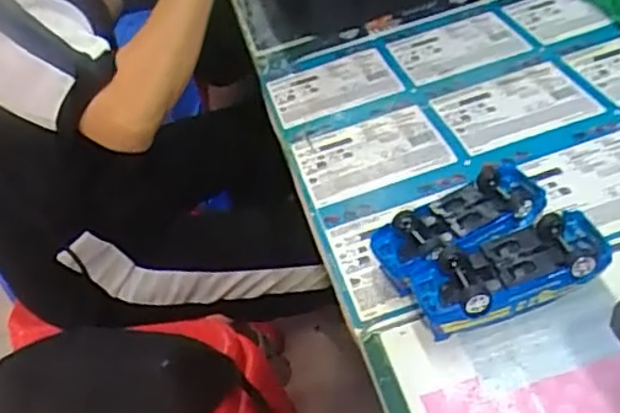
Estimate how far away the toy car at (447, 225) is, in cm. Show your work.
Endpoints: (380, 267), (532, 181)
True size ≈ 13.5 cm
Size in the image = √((532 − 380)² + (267 − 181)²) = 175 px
Focal length ≈ 710 px
Distance = focal length × true size ÷ size in the image = 710 × 13.5 ÷ 175 = 54.8 cm
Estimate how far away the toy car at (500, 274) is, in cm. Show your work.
Endpoints: (417, 305), (607, 240)
True size ≈ 14.1 cm
Size in the image = √((607 − 417)² + (305 − 240)²) = 201 px
Distance = focal length × true size ÷ size in the image = 710 × 14.1 ÷ 201 = 49.8 cm
